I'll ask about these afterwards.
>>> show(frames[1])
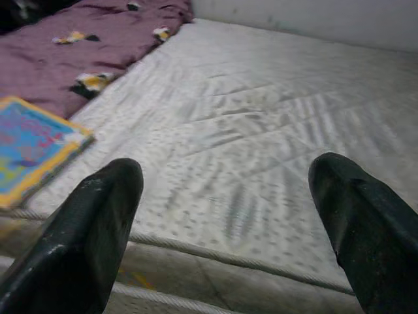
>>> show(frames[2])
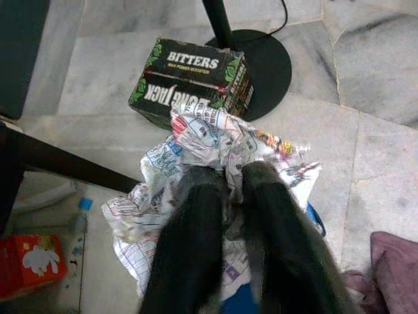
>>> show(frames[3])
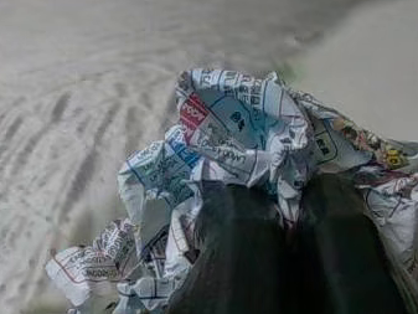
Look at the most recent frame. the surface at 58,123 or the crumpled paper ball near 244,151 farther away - the surface at 58,123
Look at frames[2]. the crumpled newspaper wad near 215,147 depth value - 90 mm
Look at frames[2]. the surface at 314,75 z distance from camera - 662 mm
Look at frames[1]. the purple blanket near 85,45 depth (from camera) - 790 mm
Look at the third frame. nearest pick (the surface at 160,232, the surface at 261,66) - the surface at 160,232
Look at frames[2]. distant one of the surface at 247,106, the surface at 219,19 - the surface at 247,106
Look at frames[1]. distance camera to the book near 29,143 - 421 mm
